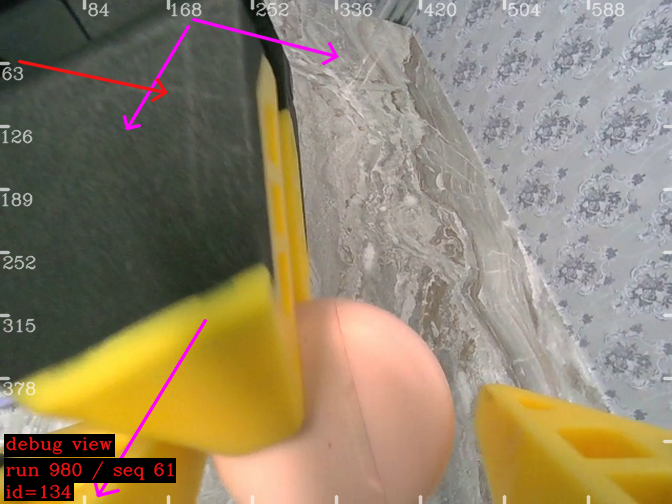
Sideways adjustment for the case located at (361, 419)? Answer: Right 3 millimetres.
